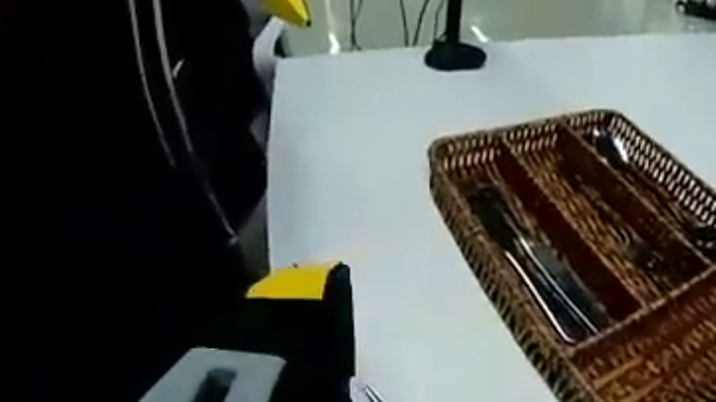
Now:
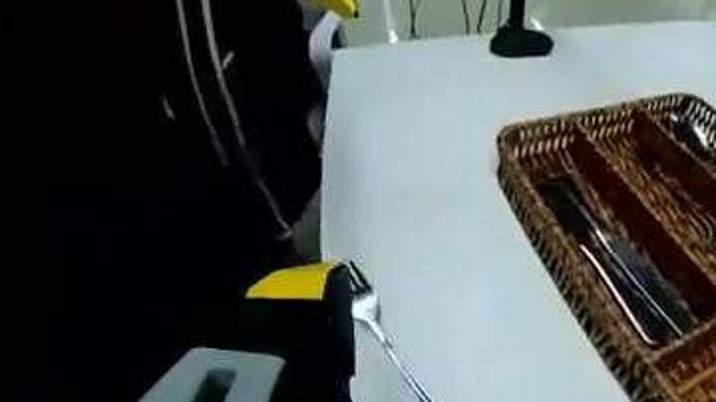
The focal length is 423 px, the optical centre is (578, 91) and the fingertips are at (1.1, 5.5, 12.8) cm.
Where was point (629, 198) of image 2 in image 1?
[549, 208]
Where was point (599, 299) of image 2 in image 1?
[519, 300]
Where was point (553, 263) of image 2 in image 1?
[479, 267]
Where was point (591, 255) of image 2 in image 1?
[515, 261]
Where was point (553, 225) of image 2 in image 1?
[478, 233]
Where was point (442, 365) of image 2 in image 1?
[381, 360]
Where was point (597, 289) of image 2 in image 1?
[518, 291]
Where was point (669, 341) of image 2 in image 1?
[585, 338]
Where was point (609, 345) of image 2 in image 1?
[530, 342]
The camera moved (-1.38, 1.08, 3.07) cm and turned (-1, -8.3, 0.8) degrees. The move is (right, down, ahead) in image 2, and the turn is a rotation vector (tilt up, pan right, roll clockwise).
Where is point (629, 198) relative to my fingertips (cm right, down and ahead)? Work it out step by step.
Match in image 1: (549, 208)
Lens distortion: too large to triangulate
Estimated depth ≈ 35.4 cm
Right of the camera ≈ 4.4 cm
Down from the camera ≈ 9.2 cm
From the fingertips = (right, down, depth) - fingertips = (4.4, 9.2, 35.4) - (1.1, 5.5, 12.8) = (3.3, 3.7, 22.6) cm
Between the fingers? no
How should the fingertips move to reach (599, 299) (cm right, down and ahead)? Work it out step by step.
Match in image 1: (519, 300)
Lens distortion: too large to triangulate
Estimated depth ≈ 25.1 cm
Right of the camera ≈ 1.4 cm
Down from the camera ≈ 13.6 cm
From the fingertips = (right, down, depth) - fingertips = (1.4, 13.6, 25.1) - (1.1, 5.5, 12.8) = (0.3, 8.1, 12.3) cm
Between the fingers? no
